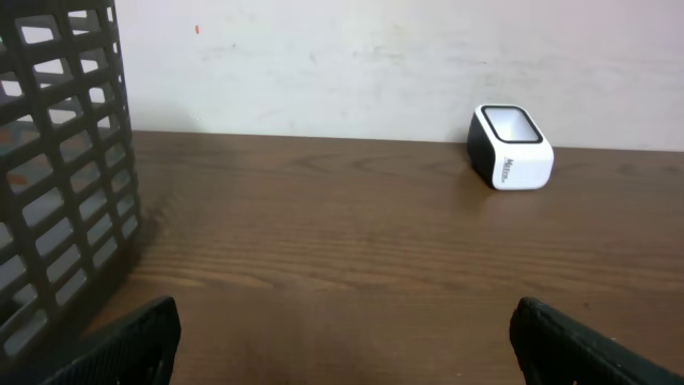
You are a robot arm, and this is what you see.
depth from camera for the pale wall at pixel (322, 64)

The pale wall at pixel (322, 64) sits about 55.8 cm away.

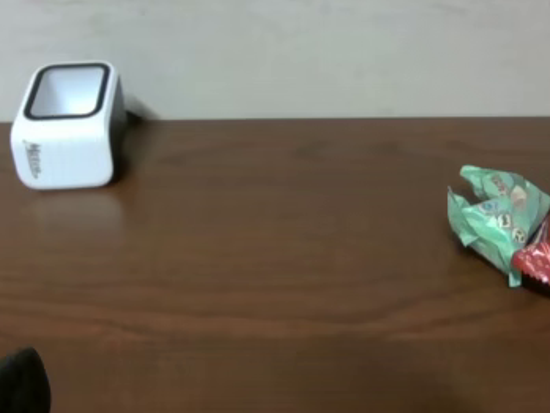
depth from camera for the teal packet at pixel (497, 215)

The teal packet at pixel (497, 215) sits about 35.6 cm away.

